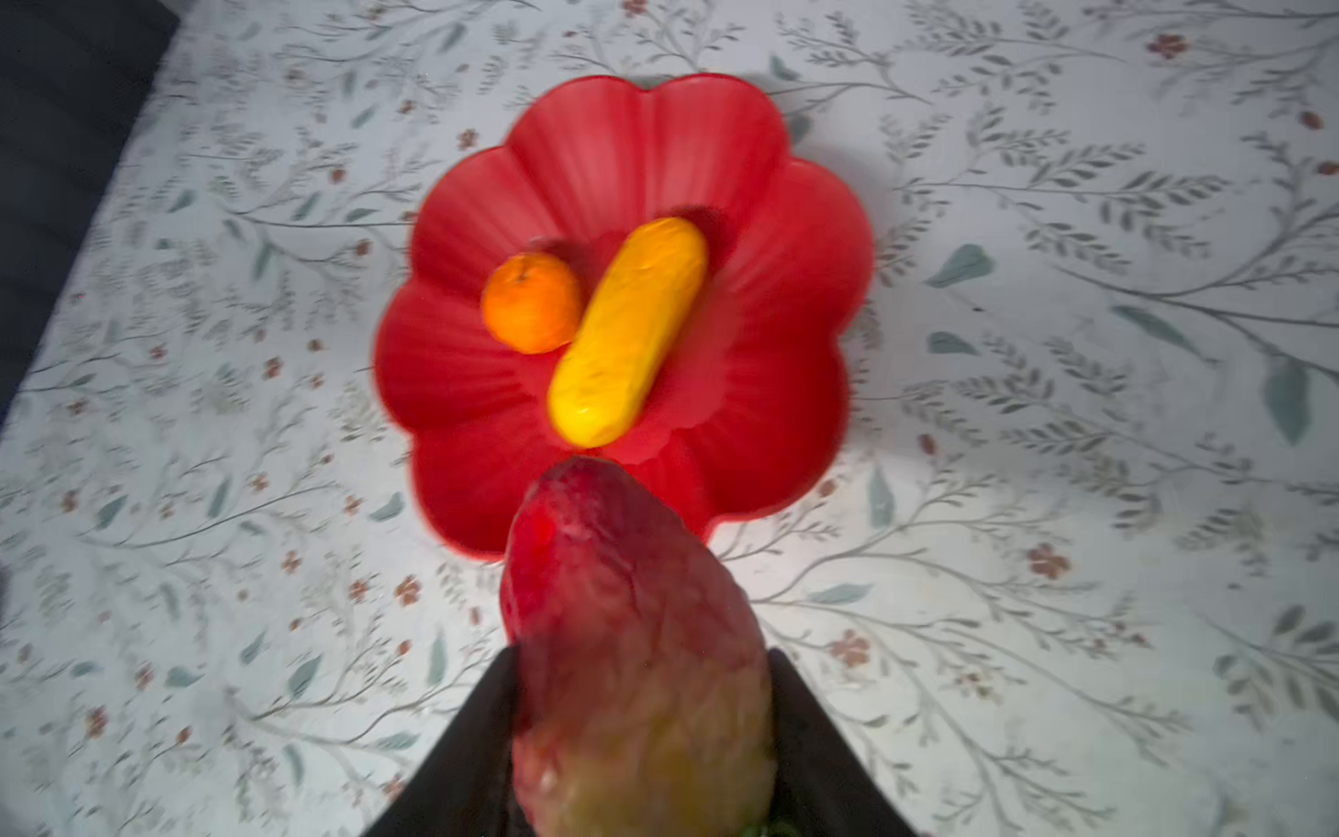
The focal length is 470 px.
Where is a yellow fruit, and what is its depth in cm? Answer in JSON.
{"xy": [611, 361], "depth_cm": 22.4}
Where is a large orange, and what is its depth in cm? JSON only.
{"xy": [532, 291], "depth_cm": 24.7}
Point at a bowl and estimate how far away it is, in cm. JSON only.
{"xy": [616, 155], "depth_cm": 26.5}
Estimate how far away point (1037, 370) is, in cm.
22.2
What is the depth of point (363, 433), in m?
0.309
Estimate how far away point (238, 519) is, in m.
0.319
